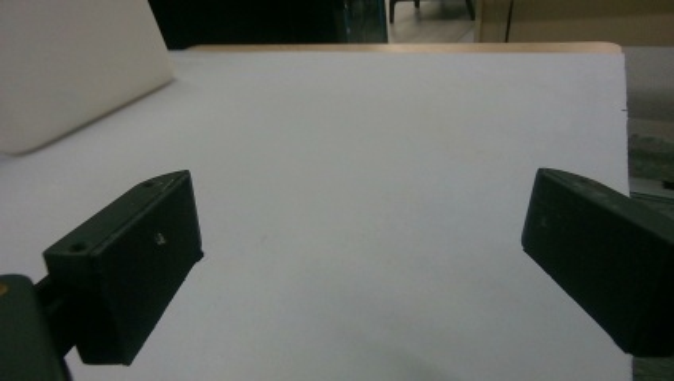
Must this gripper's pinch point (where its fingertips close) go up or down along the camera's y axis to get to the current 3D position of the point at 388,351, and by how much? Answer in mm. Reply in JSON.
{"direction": "down", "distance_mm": 59}

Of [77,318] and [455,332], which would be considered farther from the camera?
[455,332]

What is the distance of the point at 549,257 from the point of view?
0.085 metres

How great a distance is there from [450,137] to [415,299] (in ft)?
0.478

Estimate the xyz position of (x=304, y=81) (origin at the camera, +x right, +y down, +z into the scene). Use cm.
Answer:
(-3.9, -13.1, 41.8)

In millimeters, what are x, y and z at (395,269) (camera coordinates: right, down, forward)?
(29, 40, 173)

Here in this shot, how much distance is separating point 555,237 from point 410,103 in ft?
0.830

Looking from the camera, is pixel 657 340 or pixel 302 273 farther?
pixel 302 273

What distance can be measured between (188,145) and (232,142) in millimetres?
49

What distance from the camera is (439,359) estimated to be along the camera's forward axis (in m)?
0.134

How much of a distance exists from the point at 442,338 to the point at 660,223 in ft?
0.310

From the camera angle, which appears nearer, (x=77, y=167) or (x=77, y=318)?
(x=77, y=318)

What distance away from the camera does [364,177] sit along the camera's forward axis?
0.239 metres

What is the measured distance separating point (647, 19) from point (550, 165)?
4.736 feet

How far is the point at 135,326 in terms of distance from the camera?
6.6 cm

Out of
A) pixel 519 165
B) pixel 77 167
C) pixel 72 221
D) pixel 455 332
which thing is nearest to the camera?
pixel 455 332

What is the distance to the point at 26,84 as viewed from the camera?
14.36 inches

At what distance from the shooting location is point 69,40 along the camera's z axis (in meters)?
0.386

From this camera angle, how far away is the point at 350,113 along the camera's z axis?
1.067ft

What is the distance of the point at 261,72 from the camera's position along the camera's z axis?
0.483 m

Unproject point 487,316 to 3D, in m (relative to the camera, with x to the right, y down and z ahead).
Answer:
(0.063, 0.053, 0.144)

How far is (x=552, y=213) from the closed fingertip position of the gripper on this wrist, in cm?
5.2

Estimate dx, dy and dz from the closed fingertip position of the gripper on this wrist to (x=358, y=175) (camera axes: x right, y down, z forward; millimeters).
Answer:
(7, -17, 130)

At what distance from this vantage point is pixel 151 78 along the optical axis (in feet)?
1.575

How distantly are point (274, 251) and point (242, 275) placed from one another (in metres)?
0.022

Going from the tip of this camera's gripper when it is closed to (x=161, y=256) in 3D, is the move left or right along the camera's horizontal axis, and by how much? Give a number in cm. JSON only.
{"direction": "left", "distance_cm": 4.7}

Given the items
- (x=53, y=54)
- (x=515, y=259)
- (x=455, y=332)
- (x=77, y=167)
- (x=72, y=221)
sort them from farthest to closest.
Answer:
1. (x=53, y=54)
2. (x=77, y=167)
3. (x=72, y=221)
4. (x=515, y=259)
5. (x=455, y=332)
